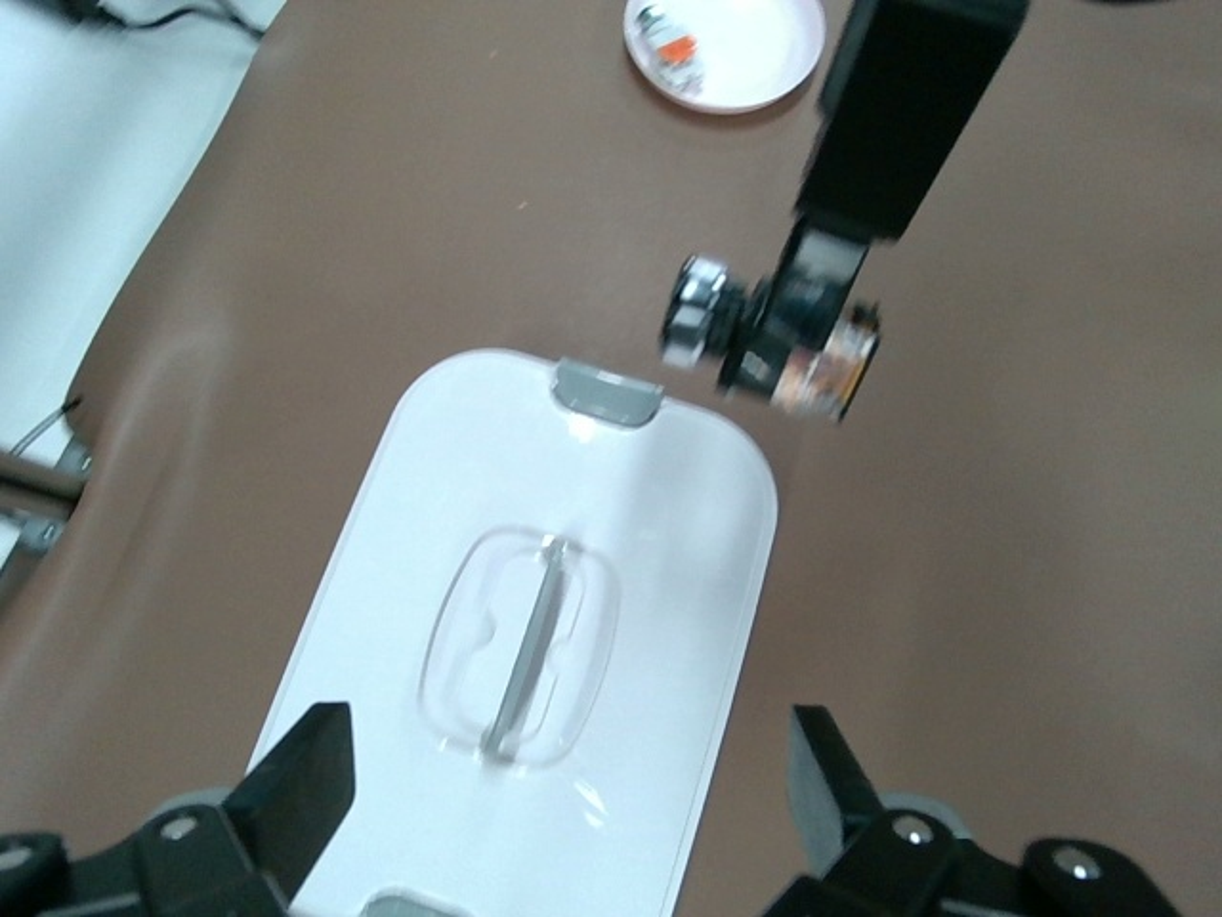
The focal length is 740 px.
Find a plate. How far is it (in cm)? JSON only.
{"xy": [757, 46], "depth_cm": 68.9}
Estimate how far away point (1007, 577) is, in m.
0.571
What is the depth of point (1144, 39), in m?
0.708
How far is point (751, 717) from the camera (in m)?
0.542
